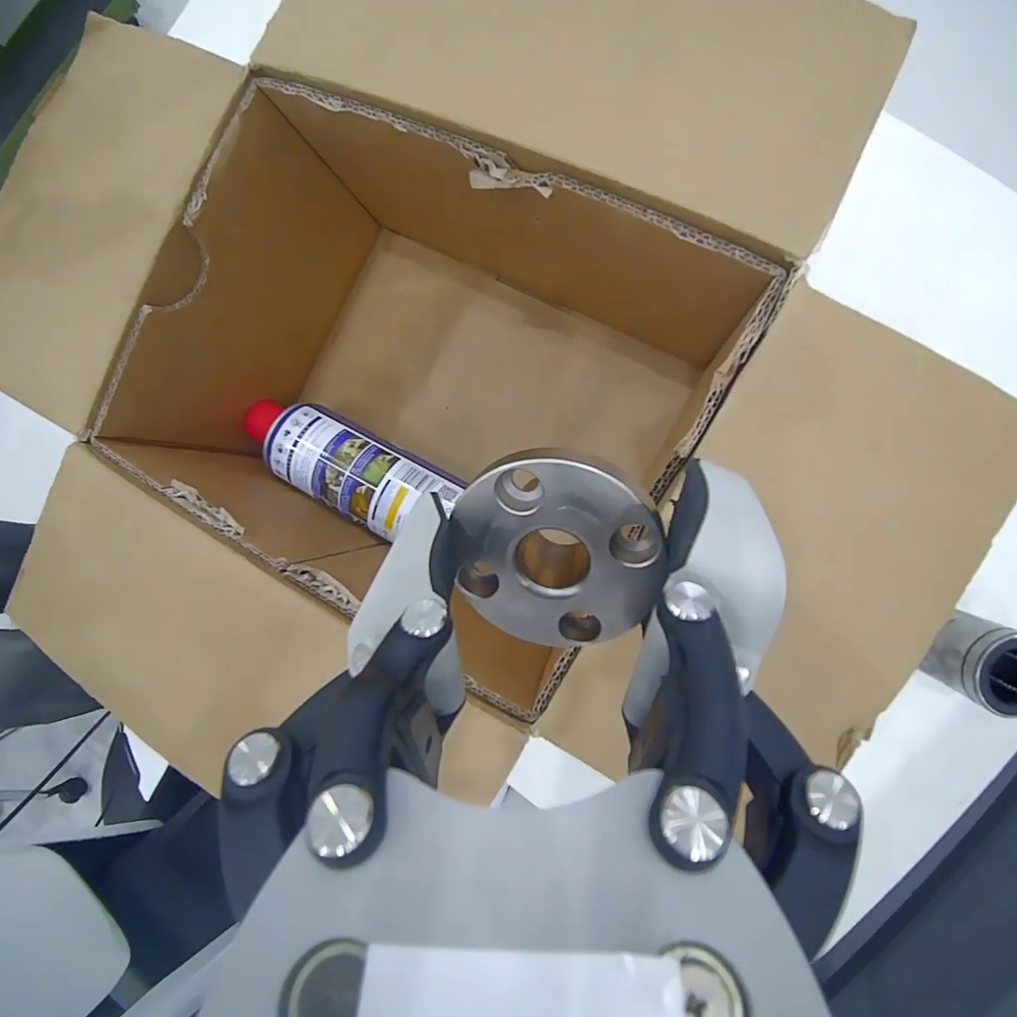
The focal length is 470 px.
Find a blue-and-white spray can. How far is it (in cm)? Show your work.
Location: (358, 464)
Edge pixels: (327, 506), (365, 432)
Apparent size = √((365 − 327)² + (506 − 432)²) = 83 px
True size ≈ 5.9 cm
Depth = focal length × true size ÷ apparent size = 470 × 5.9 ÷ 83 = 33.4 cm
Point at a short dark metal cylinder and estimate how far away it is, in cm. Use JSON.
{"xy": [994, 667], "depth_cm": 27.2}
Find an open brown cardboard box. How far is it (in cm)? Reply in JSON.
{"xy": [514, 323], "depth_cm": 36.6}
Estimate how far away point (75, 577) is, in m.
0.250
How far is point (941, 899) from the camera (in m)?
0.499
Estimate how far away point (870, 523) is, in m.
0.186
